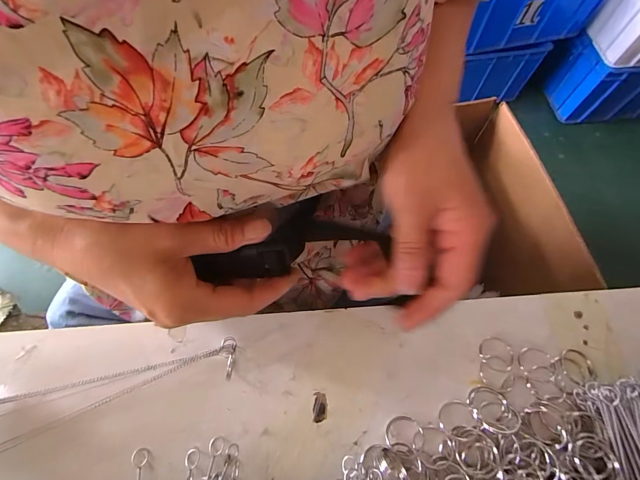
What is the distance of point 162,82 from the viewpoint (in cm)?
12.3

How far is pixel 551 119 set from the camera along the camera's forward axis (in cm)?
129.2

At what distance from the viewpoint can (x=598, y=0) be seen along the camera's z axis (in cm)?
101.9

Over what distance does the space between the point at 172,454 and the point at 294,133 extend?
0.213 metres

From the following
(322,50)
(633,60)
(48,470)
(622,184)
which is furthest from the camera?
(622,184)

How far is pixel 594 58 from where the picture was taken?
1.129 metres

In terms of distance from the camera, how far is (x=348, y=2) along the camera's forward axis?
12.7 cm

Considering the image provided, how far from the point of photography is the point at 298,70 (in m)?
0.134

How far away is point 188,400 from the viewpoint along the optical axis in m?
0.224

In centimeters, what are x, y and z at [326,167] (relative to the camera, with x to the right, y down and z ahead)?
(0.3, -3.8, 17.1)

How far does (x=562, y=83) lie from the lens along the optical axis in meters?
1.265

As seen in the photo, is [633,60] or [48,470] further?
[633,60]

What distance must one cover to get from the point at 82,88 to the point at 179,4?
45mm

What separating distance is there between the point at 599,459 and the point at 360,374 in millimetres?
150

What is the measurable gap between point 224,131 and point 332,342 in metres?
0.167

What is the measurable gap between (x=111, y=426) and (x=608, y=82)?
157.4 centimetres

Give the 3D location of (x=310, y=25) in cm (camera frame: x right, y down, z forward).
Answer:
(-0.4, -8.3, 12.7)

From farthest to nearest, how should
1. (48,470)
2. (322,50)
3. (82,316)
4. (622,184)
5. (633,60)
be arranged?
1. (622,184)
2. (633,60)
3. (82,316)
4. (48,470)
5. (322,50)

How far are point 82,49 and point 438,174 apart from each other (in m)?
0.168

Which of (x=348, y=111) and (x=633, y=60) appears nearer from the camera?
(x=348, y=111)

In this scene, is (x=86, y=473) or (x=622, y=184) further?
(x=622, y=184)

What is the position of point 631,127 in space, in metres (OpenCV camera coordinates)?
(1.371, -0.495, 1.445)

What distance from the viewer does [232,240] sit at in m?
0.196
